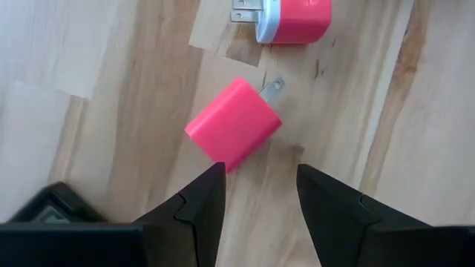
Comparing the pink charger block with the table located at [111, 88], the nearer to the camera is the pink charger block.
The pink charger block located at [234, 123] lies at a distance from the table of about 8.3cm.
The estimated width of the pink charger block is 4.0cm.
